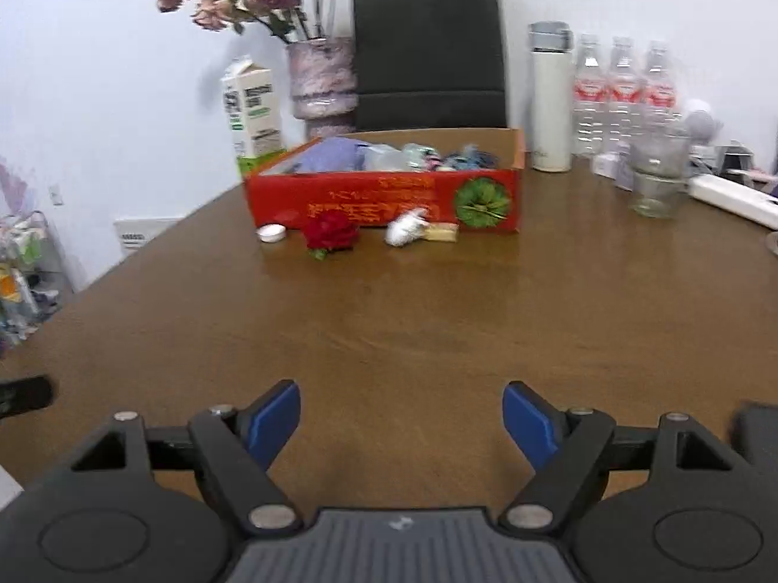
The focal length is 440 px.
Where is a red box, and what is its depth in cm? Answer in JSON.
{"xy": [471, 199], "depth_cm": 44.4}
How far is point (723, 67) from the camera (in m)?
0.56
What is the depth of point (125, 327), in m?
0.37
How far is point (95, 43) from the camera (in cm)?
90.0
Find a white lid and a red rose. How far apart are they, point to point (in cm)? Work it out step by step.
White lid: pixel (269, 233), depth ~ 49.8 cm
Red rose: pixel (331, 230), depth ~ 44.7 cm
Offset in the image plane ~ 8.3 cm
Depth offset = 49.8 - 44.7 = 5.1 cm
Distance = sqrt(offset in the image plane**2 + depth offset**2) = sqrt(8.3**2 + 5.1**2) = 9.7 cm
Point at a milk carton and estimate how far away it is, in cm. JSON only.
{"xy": [249, 97], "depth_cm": 66.5}
